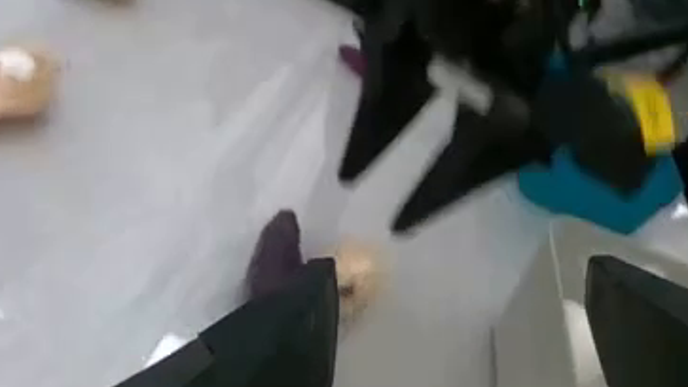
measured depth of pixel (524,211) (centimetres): 49.3
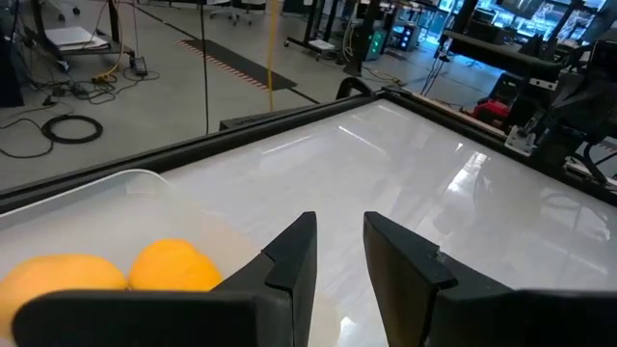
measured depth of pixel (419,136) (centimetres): 60.2
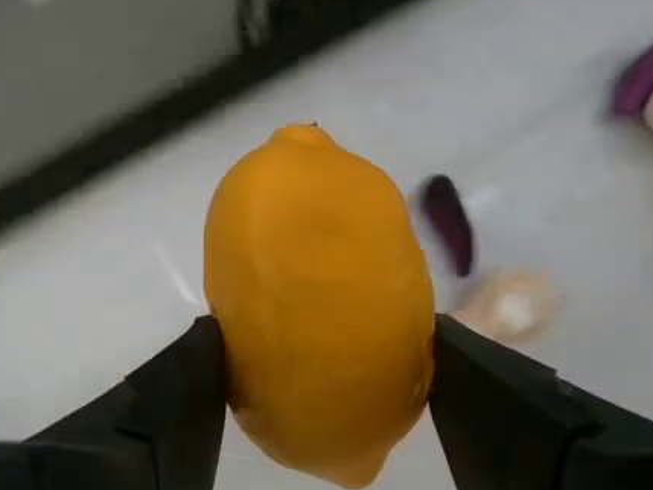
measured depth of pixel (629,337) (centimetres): 29.6
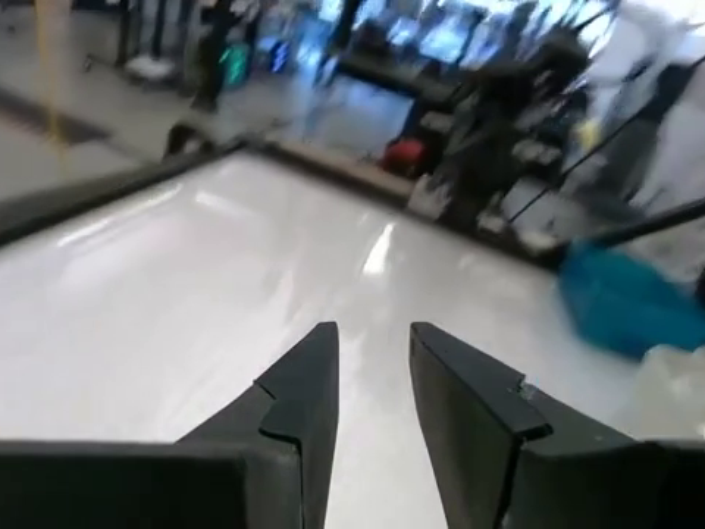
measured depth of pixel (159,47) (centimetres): 417.1
